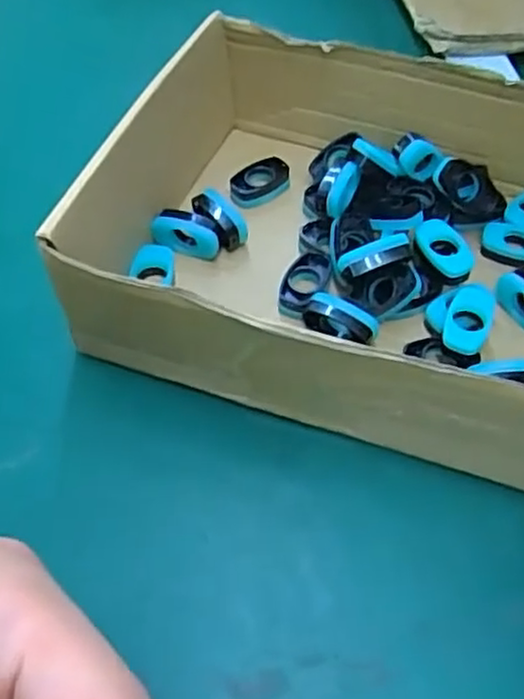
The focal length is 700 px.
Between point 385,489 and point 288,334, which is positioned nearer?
point 288,334

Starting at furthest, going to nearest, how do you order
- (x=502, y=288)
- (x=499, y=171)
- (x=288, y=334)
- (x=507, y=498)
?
(x=499, y=171), (x=502, y=288), (x=507, y=498), (x=288, y=334)

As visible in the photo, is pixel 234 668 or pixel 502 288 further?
pixel 502 288

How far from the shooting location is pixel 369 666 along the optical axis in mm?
232

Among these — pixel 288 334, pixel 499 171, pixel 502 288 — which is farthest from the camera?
pixel 499 171

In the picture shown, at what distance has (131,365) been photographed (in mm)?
296

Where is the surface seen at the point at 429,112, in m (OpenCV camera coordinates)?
(0.084, -0.119, 0.338)

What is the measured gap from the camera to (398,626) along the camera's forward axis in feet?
0.778

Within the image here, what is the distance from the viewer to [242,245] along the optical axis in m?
0.337

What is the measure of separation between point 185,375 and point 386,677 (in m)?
0.132

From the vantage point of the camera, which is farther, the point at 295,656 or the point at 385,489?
the point at 385,489

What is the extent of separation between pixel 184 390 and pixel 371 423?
80 mm

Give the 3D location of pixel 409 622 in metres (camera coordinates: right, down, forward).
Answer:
(0.050, 0.091, 0.237)

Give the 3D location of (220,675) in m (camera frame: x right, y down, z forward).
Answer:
(-0.013, 0.104, 0.233)

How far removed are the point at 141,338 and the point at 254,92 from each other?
171mm

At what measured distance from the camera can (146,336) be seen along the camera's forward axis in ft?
0.887

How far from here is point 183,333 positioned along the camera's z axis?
0.257 meters

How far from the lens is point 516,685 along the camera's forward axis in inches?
8.94

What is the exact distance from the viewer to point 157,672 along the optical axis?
23.6 cm

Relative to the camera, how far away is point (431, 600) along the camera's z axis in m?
0.241

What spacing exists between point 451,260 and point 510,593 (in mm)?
138

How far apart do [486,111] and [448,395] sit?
6.52 inches

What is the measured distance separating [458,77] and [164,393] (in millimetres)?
198
